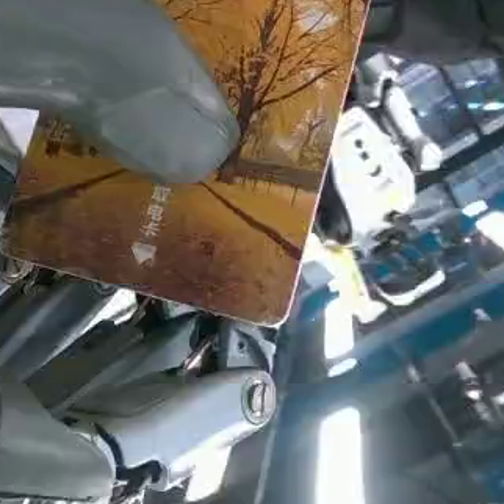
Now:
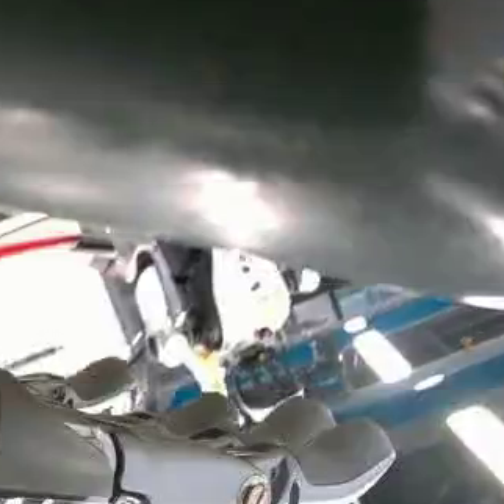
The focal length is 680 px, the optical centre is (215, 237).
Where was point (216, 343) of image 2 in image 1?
[346, 235]
